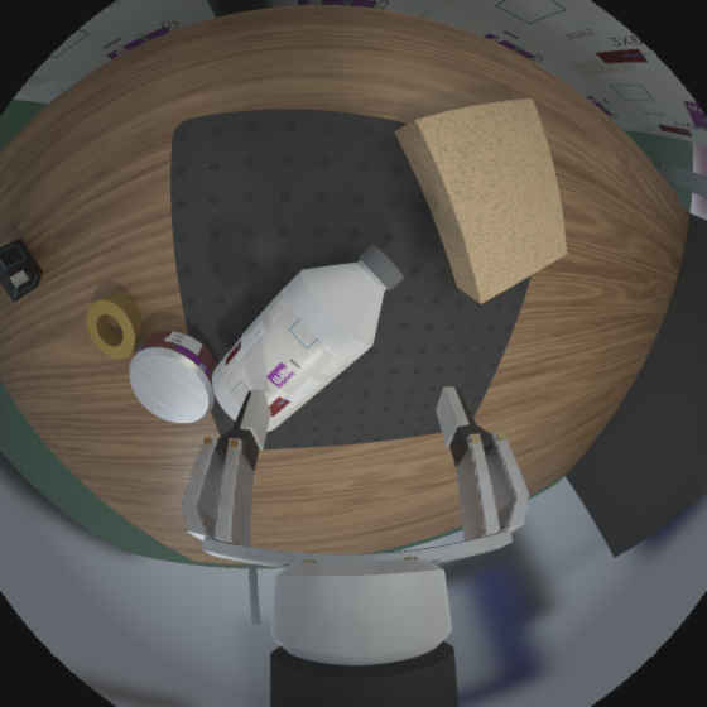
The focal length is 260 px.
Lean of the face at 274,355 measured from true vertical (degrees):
58
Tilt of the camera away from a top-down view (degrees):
35
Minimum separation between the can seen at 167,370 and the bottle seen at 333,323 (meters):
0.011
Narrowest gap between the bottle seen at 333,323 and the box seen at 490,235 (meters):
0.051
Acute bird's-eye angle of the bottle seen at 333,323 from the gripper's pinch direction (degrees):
42
